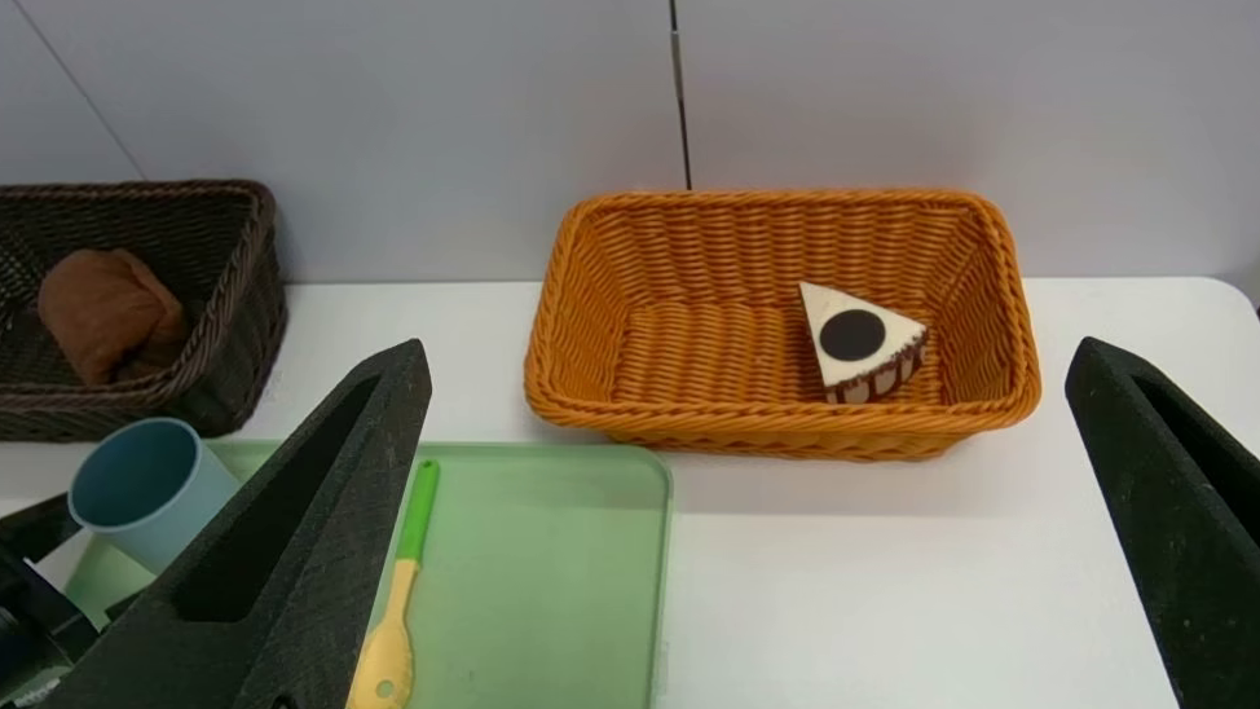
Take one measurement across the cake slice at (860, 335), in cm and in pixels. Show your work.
Physical span: about 6.6 cm
Edges: (814, 347), (919, 322)
Apparent span = sqrt((919 - 814)^2 + (347 - 322)^2) = 108 px
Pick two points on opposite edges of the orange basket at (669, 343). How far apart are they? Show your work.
Physical span: about 29.7 cm
Edges: (534, 325), (1029, 325)
Apparent span = 1029 - 534 = 495 px
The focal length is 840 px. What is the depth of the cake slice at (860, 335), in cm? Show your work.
Depth = focal length * physical span / apparent span = 840 * 6.6 / 108 = 51.3 cm
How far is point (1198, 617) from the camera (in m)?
0.087
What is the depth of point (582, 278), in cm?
58.0
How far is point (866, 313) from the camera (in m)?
0.534
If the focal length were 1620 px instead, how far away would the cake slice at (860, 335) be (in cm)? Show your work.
Depth = focal length * physical span / apparent span = 1620 * 6.6 / 108 = 99.0 cm
